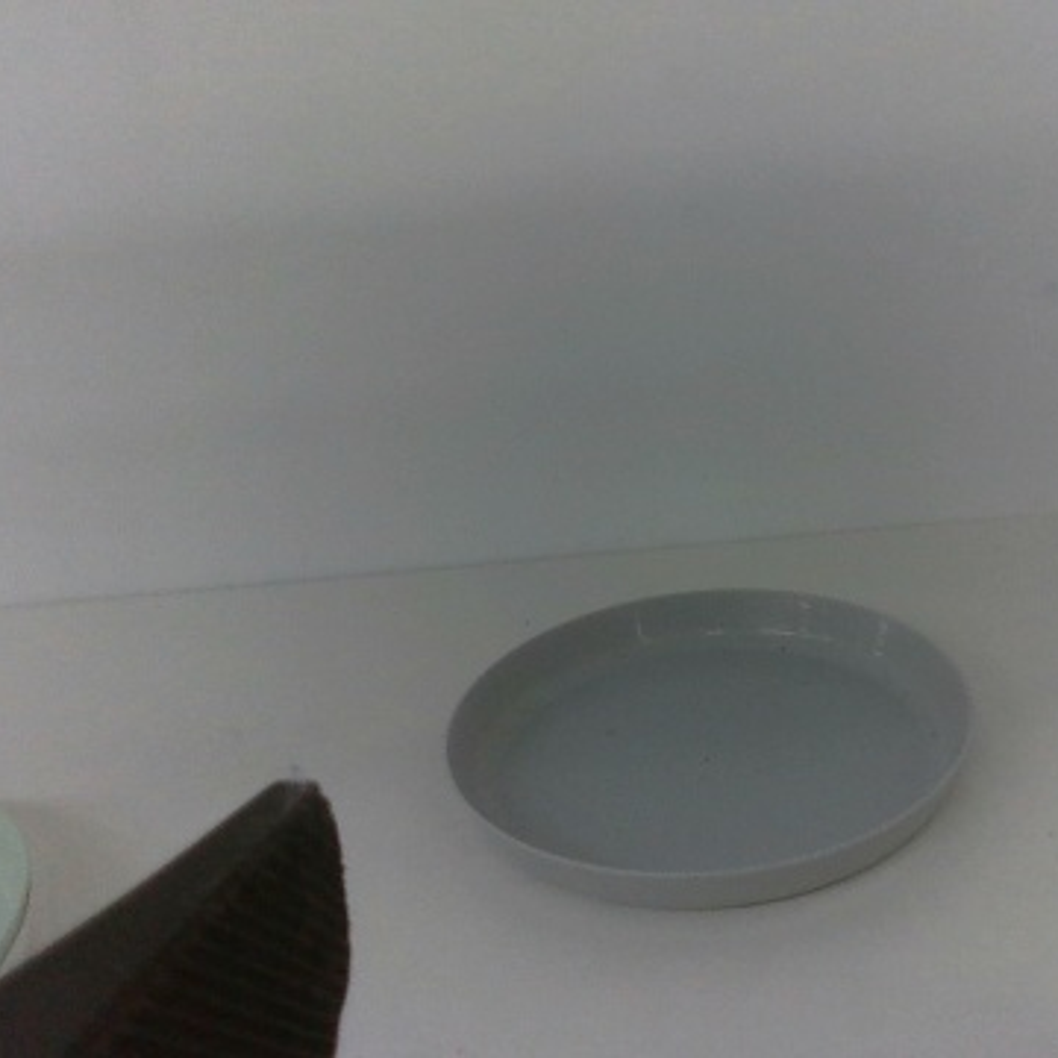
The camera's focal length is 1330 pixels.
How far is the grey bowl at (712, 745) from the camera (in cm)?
46.3
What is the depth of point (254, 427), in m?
0.633
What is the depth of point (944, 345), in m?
0.629
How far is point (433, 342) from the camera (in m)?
0.619
